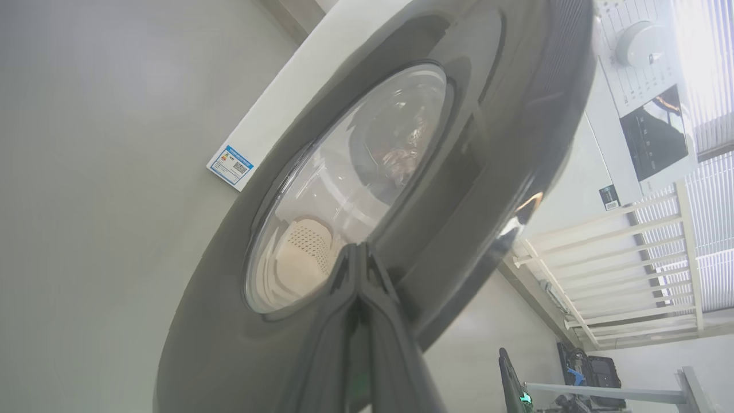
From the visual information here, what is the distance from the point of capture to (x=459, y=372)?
1144mm

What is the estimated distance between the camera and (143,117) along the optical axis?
637 millimetres

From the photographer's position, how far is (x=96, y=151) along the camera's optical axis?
0.547m

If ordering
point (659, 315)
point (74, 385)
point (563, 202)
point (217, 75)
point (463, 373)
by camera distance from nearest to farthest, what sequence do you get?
1. point (74, 385)
2. point (563, 202)
3. point (217, 75)
4. point (463, 373)
5. point (659, 315)

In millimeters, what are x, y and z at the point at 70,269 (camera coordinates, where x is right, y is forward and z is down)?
(-512, 456, 83)

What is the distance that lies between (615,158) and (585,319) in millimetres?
2147

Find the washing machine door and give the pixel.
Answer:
[459, 171]

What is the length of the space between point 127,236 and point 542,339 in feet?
7.662

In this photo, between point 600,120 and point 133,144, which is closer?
point 600,120

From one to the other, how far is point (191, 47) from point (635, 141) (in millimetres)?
1090

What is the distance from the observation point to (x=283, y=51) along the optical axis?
3.499 ft

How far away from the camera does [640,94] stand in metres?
0.399

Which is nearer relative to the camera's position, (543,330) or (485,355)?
(485,355)

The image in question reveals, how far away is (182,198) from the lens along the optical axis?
0.638 meters

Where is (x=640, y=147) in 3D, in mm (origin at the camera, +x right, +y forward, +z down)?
(457, 453, -124)

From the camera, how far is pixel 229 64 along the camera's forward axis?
874 millimetres

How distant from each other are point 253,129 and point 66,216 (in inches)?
14.49

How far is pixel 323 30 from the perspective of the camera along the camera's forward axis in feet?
1.374
